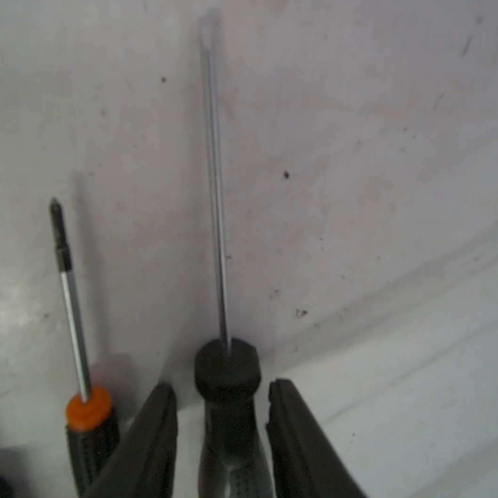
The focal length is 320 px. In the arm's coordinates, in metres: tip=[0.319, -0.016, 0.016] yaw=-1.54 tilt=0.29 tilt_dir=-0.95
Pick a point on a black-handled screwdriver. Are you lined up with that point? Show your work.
Black-handled screwdriver: pixel (217, 216)
Where the gripper would land: (220, 391)
Gap right in the image ≈ -0.001 m
Gap up in the image ≈ 0.054 m
Image right, in the arm's axes = (cos(yaw), sin(yaw)) = (cos(-1.54), sin(-1.54)) = (0.031, -1.000)
Image up, in the arm's axes = (-sin(yaw), cos(yaw)) = (1.000, 0.031)
Move = gap right · image right + gap up · image up = -0.001 · (0.031, -1.000) + 0.054 · (1.000, 0.031) = (0.054, 0.003) m
Target = tip + move = (0.319, -0.016) + (0.054, 0.003) = (0.373, -0.013) m
Length of the move = √(0.054² + 0.003²) = 0.054 m
Lined up (within 0.02 m)? 0.054 ≥ 0.02, so no
